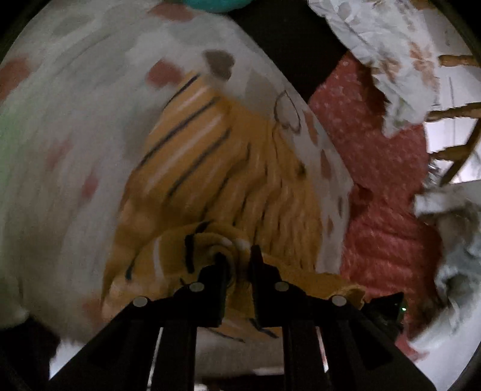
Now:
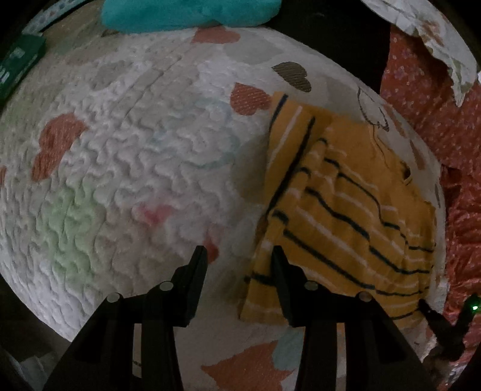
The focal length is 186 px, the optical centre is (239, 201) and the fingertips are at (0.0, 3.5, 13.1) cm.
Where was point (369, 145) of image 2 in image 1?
[263, 138]
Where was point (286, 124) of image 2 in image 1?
[183, 101]
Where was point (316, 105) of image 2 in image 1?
[227, 93]
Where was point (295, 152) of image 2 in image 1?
[175, 126]
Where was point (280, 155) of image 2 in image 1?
[162, 126]
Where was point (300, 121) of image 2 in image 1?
[197, 101]
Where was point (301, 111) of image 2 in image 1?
[203, 93]
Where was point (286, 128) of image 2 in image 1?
[181, 104]
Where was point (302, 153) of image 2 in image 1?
[180, 129]
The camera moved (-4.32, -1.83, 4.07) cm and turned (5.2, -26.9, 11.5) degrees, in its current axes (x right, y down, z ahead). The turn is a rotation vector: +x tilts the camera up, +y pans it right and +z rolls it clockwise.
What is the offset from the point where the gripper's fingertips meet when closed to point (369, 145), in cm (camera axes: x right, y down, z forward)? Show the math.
Same point in image 1: (263, 138)
Lens distortion: too large to triangulate
Estimated depth ≈ 21.3 cm
Right of the camera ≈ 18.9 cm
Down from the camera ≈ -8.2 cm
From the fingertips = (right, down, depth) - fingertips = (18.9, -8.2, 21.3) - (0.0, 3.5, 13.1) = (18.9, -11.7, 8.2) cm
Would the fingertips close on that exact spot? no
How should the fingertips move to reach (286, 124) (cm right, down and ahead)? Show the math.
Same point in image 1: (183, 101)
Lens distortion: too large to triangulate
Estimated depth ≈ 18.3 cm
Right of the camera ≈ 5.1 cm
Down from the camera ≈ -8.3 cm
From the fingertips = (right, down, depth) - fingertips = (5.1, -8.3, 18.3) - (0.0, 3.5, 13.1) = (5.1, -11.8, 5.2) cm
Would the fingertips close on that exact spot? no
